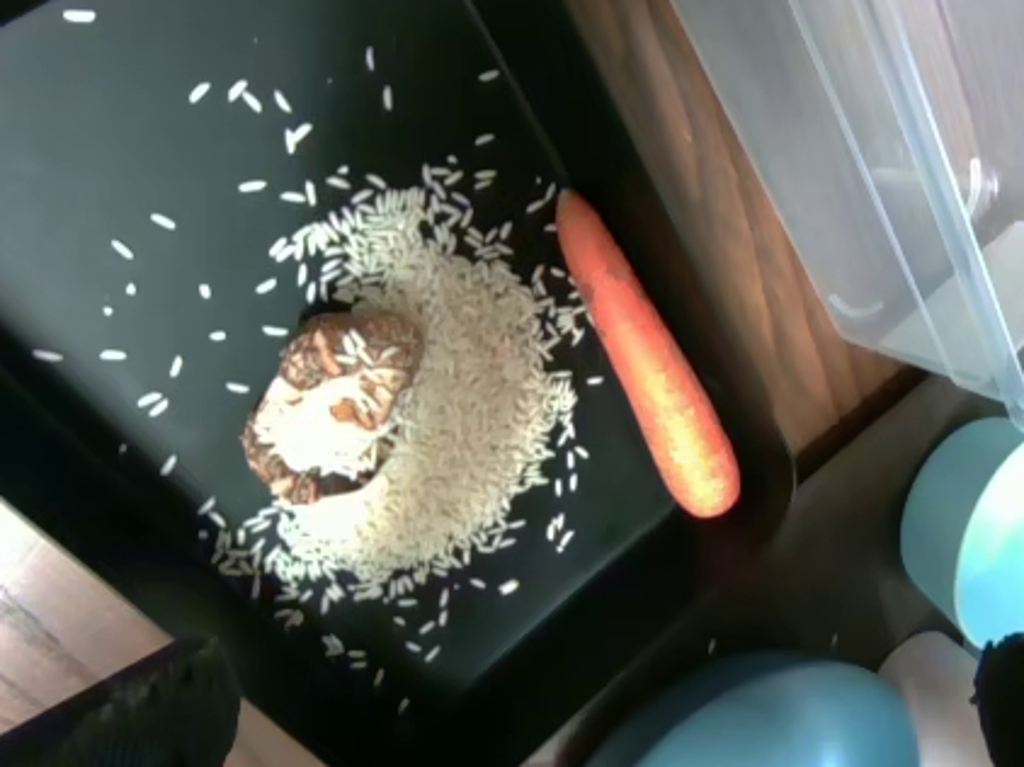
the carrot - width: 0.022 m
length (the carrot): 0.133 m
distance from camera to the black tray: 0.198 m
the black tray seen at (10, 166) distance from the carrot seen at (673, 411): 0.206 m
